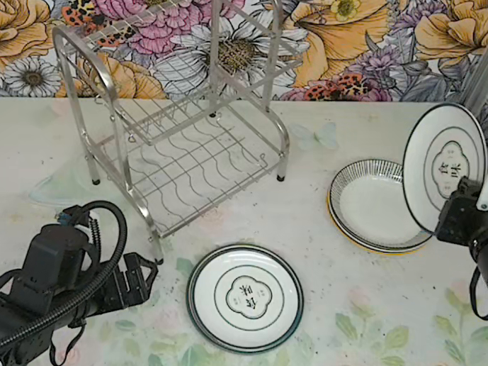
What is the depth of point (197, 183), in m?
1.038
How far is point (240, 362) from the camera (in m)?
0.872
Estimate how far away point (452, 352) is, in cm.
88.0
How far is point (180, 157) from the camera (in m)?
1.077
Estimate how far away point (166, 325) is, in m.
0.914
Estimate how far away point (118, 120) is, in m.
0.773
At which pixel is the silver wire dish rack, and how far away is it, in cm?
(186, 127), 76.6 cm
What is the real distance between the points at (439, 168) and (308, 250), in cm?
32.7
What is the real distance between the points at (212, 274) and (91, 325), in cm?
22.2
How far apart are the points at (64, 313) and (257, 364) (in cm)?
43.6
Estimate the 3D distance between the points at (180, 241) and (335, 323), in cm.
30.7
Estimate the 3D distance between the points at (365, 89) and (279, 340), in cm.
66.3
